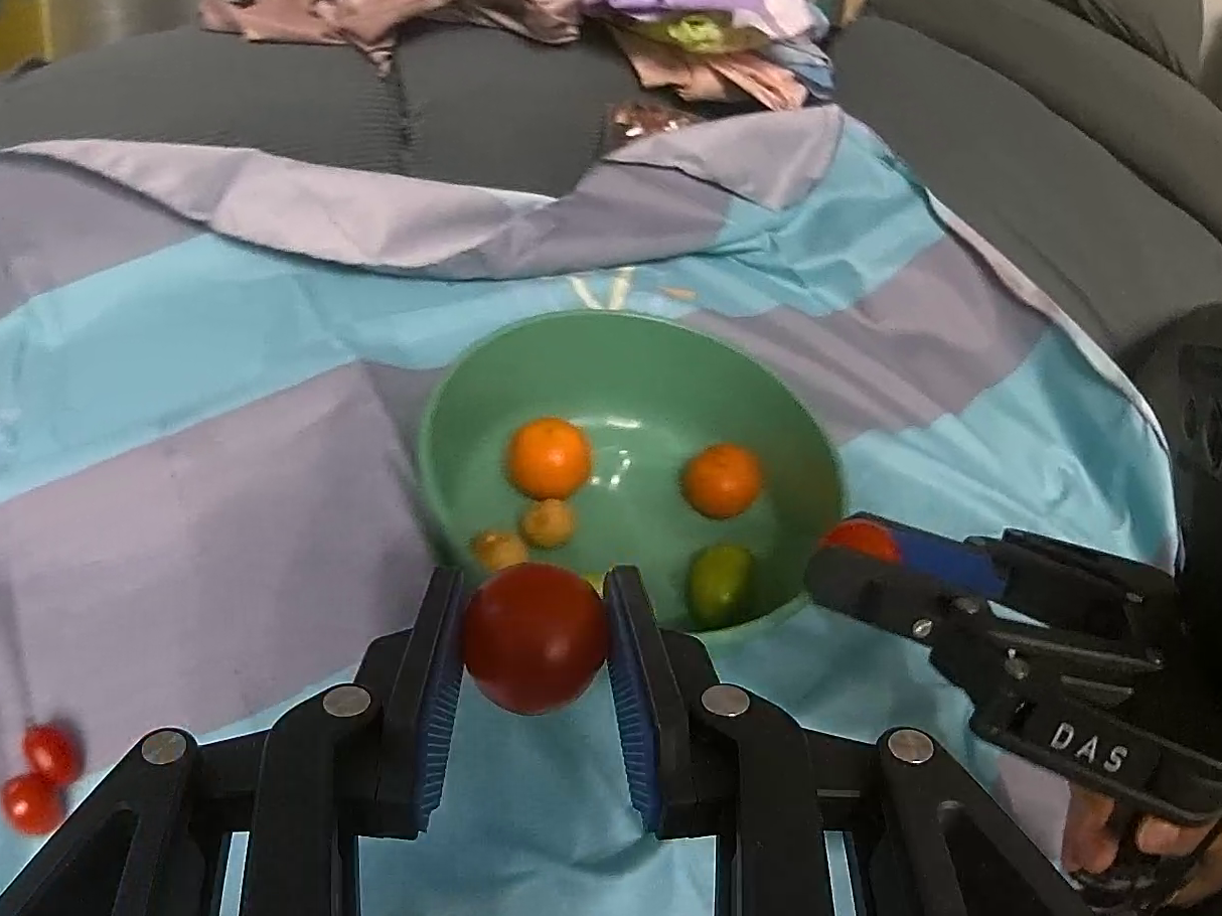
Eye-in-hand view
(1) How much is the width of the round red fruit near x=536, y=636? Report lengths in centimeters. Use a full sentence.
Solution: From the image, the width of the round red fruit near x=536, y=636 is estimated at 2.7 centimeters.
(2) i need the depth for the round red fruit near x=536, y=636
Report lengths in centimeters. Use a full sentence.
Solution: In this image, the depth of the round red fruit near x=536, y=636 is roughly 10.3 centimeters.
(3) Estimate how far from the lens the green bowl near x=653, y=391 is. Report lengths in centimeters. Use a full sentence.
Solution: The distance from the camera to the green bowl near x=653, y=391 is 37.0 centimeters.
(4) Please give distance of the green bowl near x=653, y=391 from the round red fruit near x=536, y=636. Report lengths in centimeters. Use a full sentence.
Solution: The distance from the green bowl near x=653, y=391 to the round red fruit near x=536, y=636 is 28.2 centimeters.
